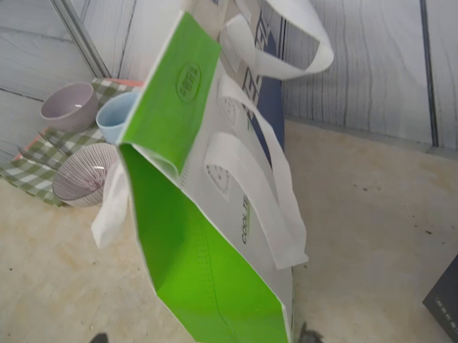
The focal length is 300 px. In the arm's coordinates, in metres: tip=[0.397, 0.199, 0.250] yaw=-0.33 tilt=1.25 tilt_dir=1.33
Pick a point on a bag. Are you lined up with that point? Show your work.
Bag: pixel (207, 178)
Going straight down, the gripper lands: below the image
Offset right in the image ≈ -0.003 m
Offset up in the image ≈ 0.071 m
Image right, in the arm's axes = (cos(yaw), sin(yaw)) = (cos(-0.33), sin(-0.33)) = (0.946, -0.324)
Image up, in the arm's axes = (-sin(yaw), cos(yaw)) = (0.324, 0.946)
Move = offset right × image right + offset up × image up = -0.003 × (0.946, -0.324) + 0.071 × (0.324, 0.946) = (0.020, 0.068) m
Goal = tip + move = (0.397, 0.199) + (0.020, 0.068) = (0.417, 0.267) m
Length of the move = √(0.020² + 0.068²) = 0.071 m
Lined up (within 0.02 m)? 0.071 ≥ 0.02, so no
